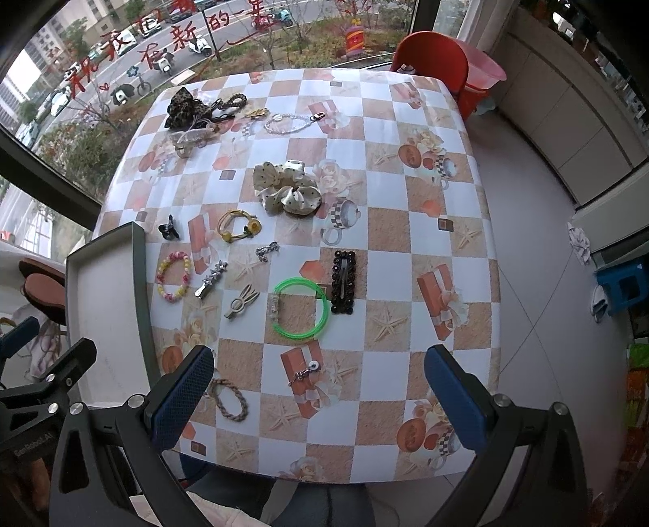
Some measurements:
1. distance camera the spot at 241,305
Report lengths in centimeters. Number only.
31.9
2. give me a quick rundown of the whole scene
A table with a checked, floral-patterned cover has bracelets, hair clips and other small accessories spread over it, with a shallow open tray at its left edge. Gripper jaws with blue pads show at the bottom of the frame. Behind the table there are red seats and a big window with red lettering looking onto a street with parked scooters.
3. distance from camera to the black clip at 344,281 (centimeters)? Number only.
31.7
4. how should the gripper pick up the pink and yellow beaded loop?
Pinch the beads lightly on one side of the loop and lift slowly so the string isn't stretched.
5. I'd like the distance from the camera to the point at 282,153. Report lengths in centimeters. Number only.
37.2
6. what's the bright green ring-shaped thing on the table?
a green bracelet or bangle
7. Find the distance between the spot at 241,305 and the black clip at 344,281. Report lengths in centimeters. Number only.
13.9
